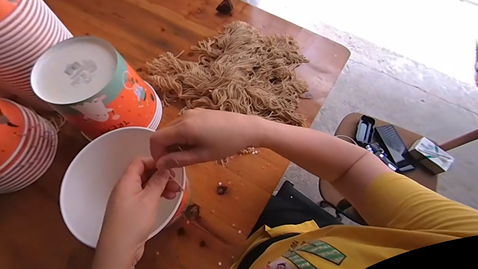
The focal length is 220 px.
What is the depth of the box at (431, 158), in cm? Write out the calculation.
Edge pixels: (414, 142), (448, 169)
Real size: about 14.7 cm
Size in the image = sqrt((448 - 414)^2 + (169 - 142)^2) = 43 px
Depth = focal length * real size / size in the image = 220 * 14.7 / 43 = 75.2 cm
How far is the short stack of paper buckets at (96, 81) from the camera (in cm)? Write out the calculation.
Edge pixels: (65, 40), (156, 129)
Real size: about 23.8 cm
Size in the image = sqrt((156 - 65)^2 + (129 - 40)^2) = 127 px
Depth = focal length * real size / size in the image = 220 * 23.8 / 127 = 41.2 cm
